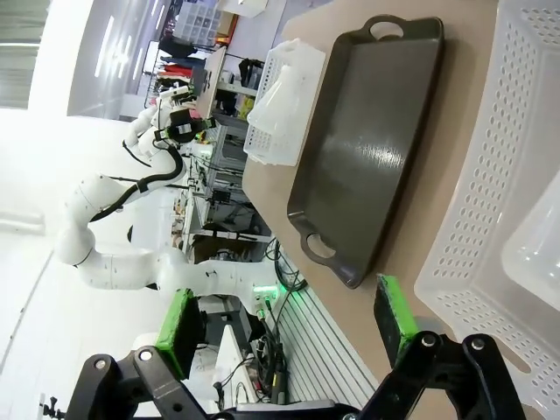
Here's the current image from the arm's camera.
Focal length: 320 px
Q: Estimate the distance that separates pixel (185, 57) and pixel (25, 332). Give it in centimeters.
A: 355.4 centimeters
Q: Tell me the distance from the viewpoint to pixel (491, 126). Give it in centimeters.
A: 22.0 centimeters
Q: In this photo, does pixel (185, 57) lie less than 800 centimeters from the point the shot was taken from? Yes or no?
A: Yes
